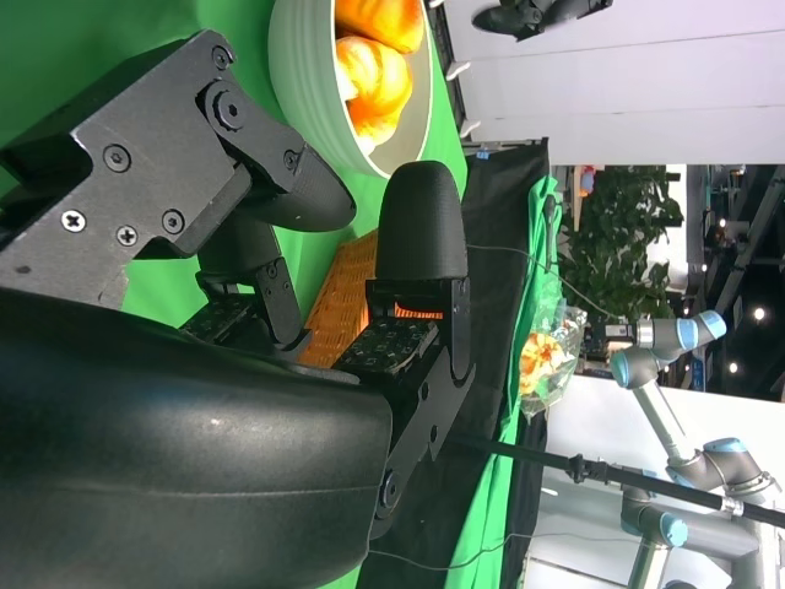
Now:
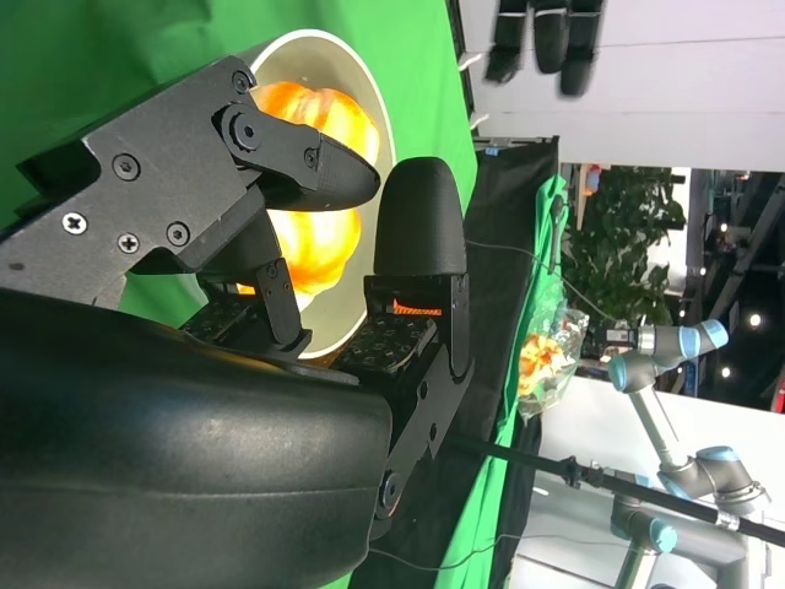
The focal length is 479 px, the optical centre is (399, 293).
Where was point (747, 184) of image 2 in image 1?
[743, 179]
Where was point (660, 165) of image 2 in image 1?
[654, 163]
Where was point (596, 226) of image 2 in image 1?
[594, 227]
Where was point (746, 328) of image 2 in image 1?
[750, 322]
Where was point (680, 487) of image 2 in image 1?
[689, 481]
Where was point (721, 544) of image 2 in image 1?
[734, 536]
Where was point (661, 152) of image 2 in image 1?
[655, 151]
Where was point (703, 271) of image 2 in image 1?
[704, 268]
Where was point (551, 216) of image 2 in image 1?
[544, 216]
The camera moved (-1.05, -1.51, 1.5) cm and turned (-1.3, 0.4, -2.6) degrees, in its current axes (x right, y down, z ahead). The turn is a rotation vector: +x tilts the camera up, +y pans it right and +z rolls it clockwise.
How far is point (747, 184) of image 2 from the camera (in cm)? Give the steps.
Same point in image 1: (743, 179)
Lens distortion: small
With the camera's turn undone = (743, 179) rotated by (1.3, -0.4, 2.6) degrees = (745, 184)
Disparity in x = 745 - 747 = -2 px, too small to triangulate
Depth ≈ 504.3 cm
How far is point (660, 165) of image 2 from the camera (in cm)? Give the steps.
Same point in image 1: (654, 163)
Lens distortion: small
With the camera's turn undone = (654, 163) rotated by (1.3, -0.4, 2.6) degrees = (657, 163)
Disparity in x = 657 - 660 = -3 px, too small to triangulate
Depth ≈ 285.6 cm
